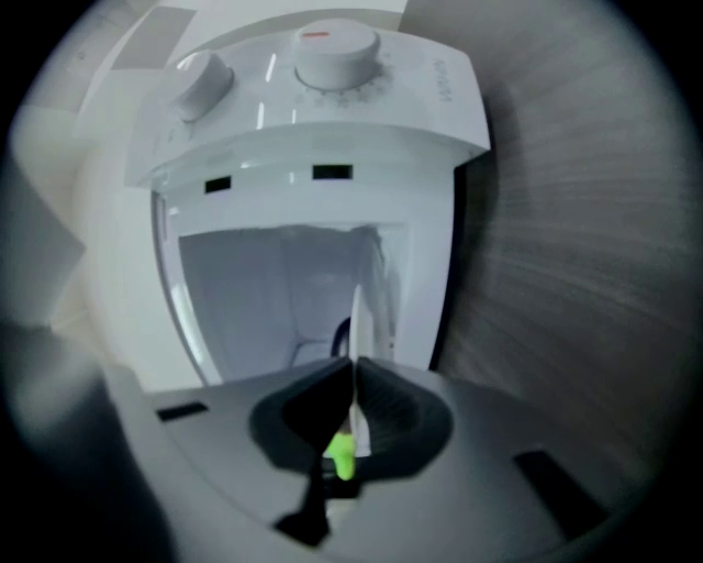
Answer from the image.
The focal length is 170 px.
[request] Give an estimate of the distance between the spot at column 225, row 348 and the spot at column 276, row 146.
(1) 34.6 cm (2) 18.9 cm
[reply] (2) 18.9 cm
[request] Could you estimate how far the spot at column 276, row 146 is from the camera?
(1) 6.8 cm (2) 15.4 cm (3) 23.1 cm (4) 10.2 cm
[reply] (1) 6.8 cm
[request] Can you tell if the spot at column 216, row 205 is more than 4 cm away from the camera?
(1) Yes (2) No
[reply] (1) Yes
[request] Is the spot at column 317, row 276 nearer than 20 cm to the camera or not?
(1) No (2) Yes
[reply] (1) No
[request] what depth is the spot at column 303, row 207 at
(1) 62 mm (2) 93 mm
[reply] (2) 93 mm
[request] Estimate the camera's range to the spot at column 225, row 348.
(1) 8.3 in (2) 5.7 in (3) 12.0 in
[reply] (2) 5.7 in
